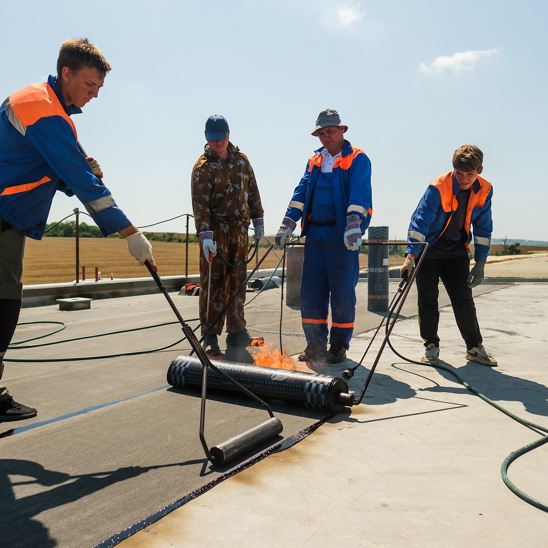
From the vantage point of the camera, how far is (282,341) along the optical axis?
4824 mm

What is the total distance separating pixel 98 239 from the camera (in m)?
38.6

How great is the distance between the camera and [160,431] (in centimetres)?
248

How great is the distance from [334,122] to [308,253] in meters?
1.06

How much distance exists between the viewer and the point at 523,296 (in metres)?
9.25

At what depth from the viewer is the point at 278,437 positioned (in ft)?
7.95

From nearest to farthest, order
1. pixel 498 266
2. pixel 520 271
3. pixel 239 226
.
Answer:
pixel 239 226
pixel 520 271
pixel 498 266

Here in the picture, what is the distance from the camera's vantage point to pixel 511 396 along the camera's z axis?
3152 mm

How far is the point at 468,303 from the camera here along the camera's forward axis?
4.13 m

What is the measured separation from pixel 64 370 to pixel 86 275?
14623mm

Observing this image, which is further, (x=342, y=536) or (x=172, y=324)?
(x=172, y=324)

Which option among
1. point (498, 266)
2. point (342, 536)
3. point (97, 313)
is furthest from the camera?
point (498, 266)

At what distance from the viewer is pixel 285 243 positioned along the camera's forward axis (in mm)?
4152

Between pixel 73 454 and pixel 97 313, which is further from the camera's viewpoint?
pixel 97 313

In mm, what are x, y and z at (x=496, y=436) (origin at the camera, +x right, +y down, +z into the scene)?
(1082, 789, 2461)

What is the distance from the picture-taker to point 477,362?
13.4ft

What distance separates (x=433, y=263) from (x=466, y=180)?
27.5 inches

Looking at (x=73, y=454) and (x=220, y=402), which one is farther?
(x=220, y=402)

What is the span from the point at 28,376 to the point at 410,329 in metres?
3.85

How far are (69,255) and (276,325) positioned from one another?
21.4m

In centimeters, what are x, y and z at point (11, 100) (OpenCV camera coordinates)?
(-127, -84, 244)

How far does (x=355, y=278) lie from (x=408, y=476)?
2266mm

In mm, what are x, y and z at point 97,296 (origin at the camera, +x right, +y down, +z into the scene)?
(-2955, 371, 8477)
